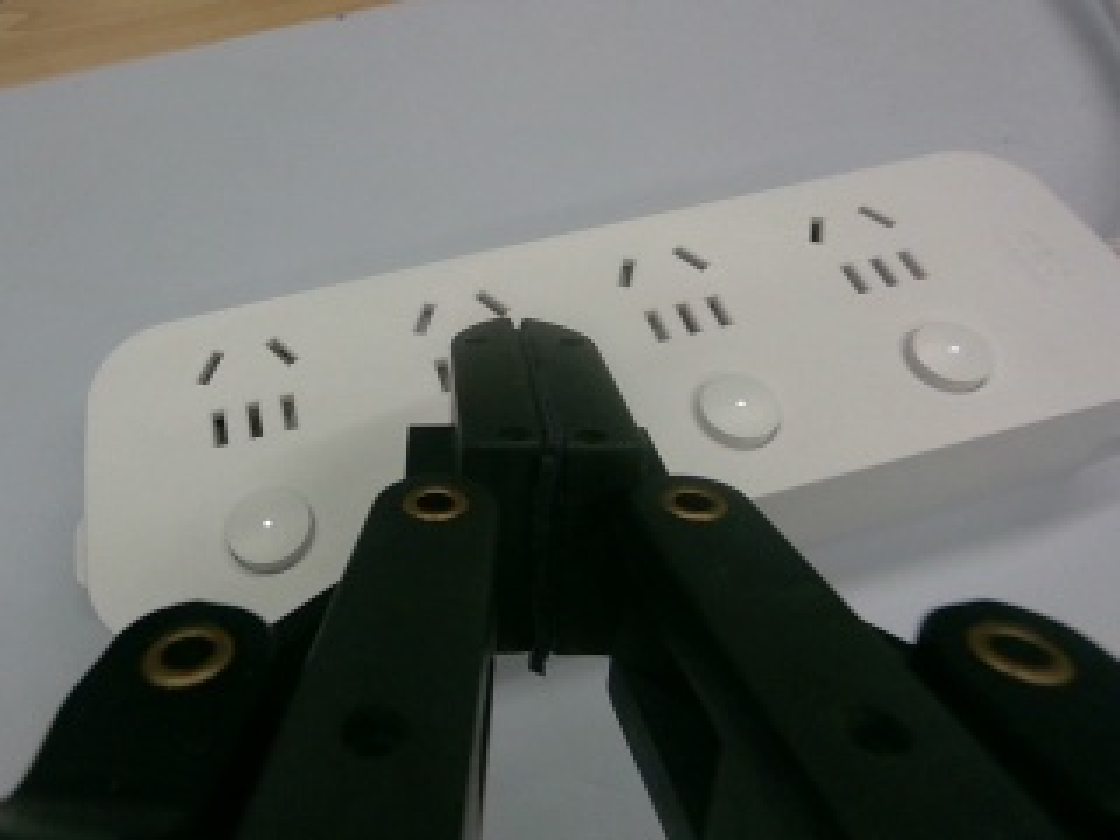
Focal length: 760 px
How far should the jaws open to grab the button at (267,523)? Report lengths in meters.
0.014 m
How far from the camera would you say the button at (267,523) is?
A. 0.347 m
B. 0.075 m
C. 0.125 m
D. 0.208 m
C. 0.125 m
